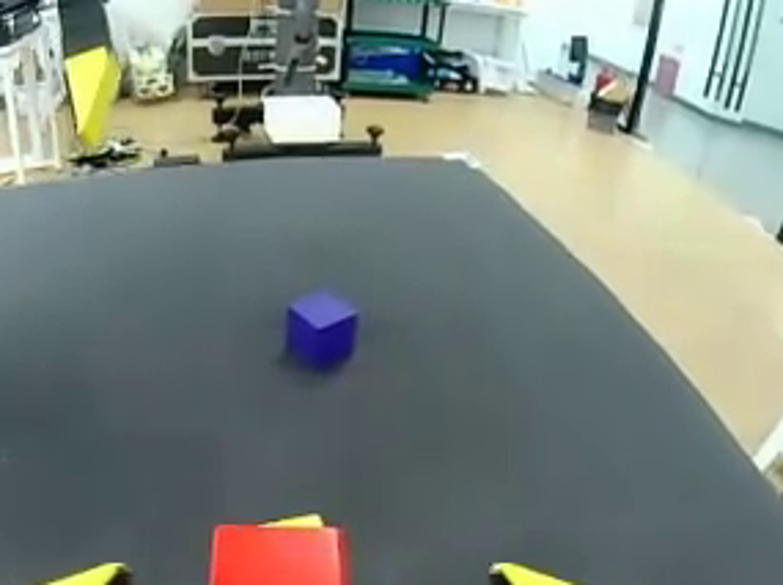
(1) If the robot picked up the red cube at pixel [278, 580], which way would it have to carry it in the image to reach the purple cube at pixel [322, 319], down or up?
Solution: up
(2) Quick one: the purple cube at pixel [322, 319] narrower than 0.017m? Return a boolean.
Solution: False
(3) does moving the red cube at pixel [278, 580] to the purple cube at pixel [322, 319] mean bringing it closer to the camera or farther from the camera?
Solution: farther
